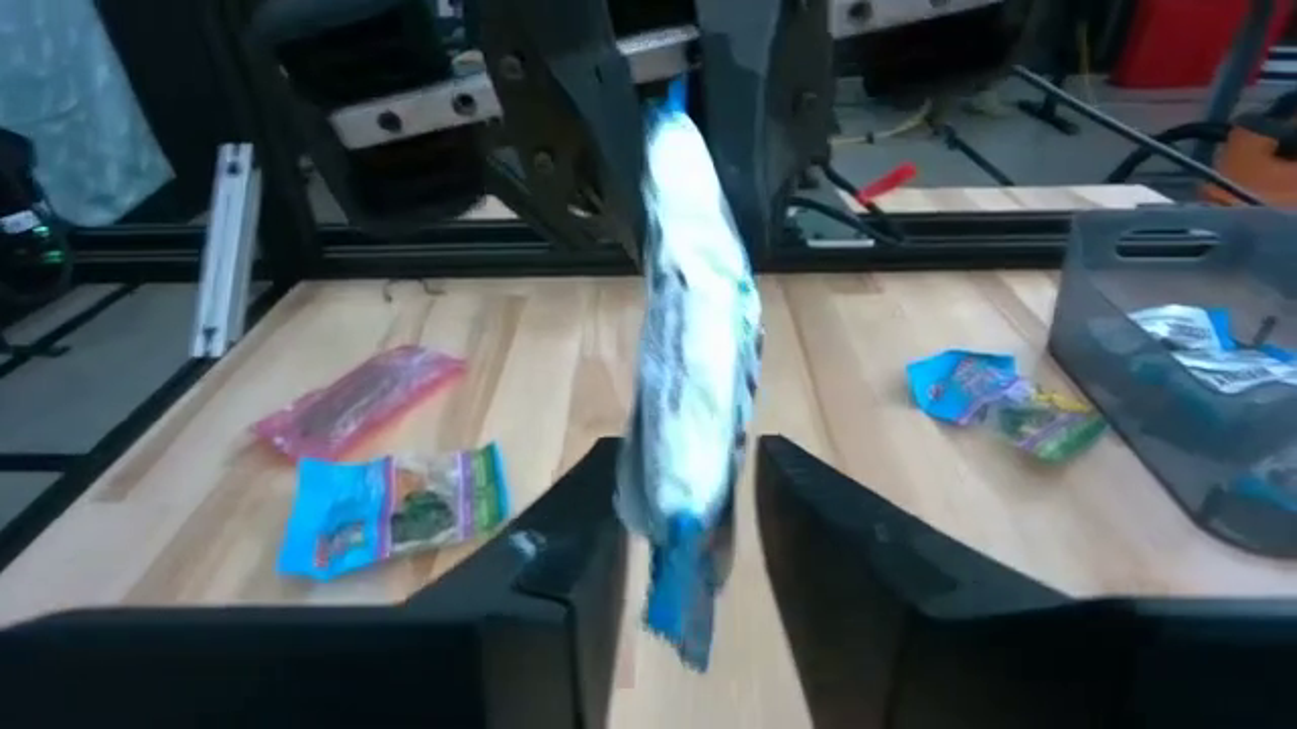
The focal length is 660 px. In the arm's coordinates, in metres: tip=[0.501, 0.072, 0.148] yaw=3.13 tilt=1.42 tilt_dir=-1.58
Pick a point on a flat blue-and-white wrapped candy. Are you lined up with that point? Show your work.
Flat blue-and-white wrapped candy: pixel (690, 385)
Going straight down, the gripper lands at: (709, 470)
Gap right in the image ≈ -0.004 m
Gap up in the image ≈ -0.015 m (as if seen from straight overhead; perspective puts the point's pixel above the landing spot)
Image right, in the arm's axes = (cos(yaw), sin(yaw)) = (cos(3.13), sin(3.13)) = (-1.000, 0.012)
Image up, in the arm's axes = (-sin(yaw), cos(yaw)) = (-0.012, -1.000)
Move = gap right · image right + gap up · image up = -0.004 · (-1.000, 0.012) + (-0.015) · (-0.012, -1.000) = (0.004, 0.015) m
New position = tip + move = (0.501, 0.072) + (0.004, 0.015) = (0.505, 0.087) m
Length of the move = √(0.004² + 0.015²) = 0.016 m
Lined up (within 0.02 m)? 0.016 < 0.02, so yes
